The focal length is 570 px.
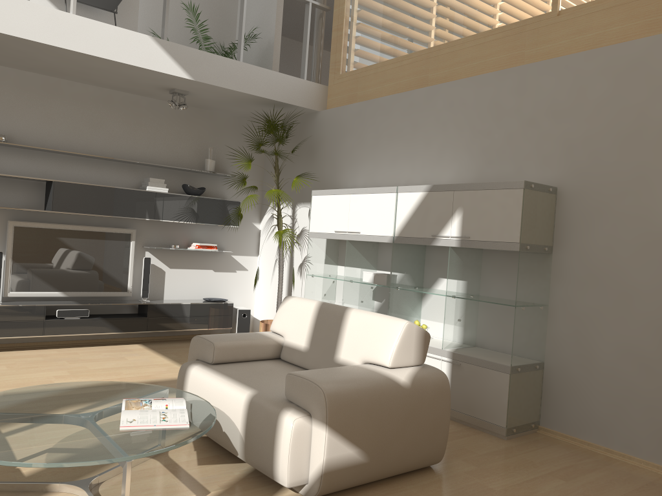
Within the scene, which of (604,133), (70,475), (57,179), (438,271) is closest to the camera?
(70,475)

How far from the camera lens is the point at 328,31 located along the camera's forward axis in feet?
37.2

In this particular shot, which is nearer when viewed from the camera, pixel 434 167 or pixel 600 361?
pixel 600 361

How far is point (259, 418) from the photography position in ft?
9.46

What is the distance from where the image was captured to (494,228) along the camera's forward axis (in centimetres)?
402

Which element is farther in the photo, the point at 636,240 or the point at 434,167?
the point at 434,167

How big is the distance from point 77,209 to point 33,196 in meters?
0.46

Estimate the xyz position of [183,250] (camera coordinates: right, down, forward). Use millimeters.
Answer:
(-1714, 34, 6654)

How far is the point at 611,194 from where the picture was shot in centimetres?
378

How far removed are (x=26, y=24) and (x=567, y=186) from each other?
4346mm

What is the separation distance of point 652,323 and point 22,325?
206 inches

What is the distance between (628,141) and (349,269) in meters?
2.53

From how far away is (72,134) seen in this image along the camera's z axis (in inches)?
230

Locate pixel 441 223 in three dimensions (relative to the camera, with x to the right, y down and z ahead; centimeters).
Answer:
(85, -19, 440)

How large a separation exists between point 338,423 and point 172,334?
4330 mm

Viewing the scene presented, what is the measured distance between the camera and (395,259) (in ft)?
15.8

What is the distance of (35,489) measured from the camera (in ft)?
8.71

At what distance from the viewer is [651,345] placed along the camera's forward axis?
354 centimetres

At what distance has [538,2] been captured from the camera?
4398 mm

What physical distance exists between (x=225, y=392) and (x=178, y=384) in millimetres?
653

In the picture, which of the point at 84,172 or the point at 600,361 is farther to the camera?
the point at 84,172

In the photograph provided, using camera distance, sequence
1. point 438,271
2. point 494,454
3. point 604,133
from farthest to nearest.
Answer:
point 438,271 > point 604,133 > point 494,454

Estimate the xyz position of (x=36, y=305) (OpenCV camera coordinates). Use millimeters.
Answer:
(-2801, 550, 5454)
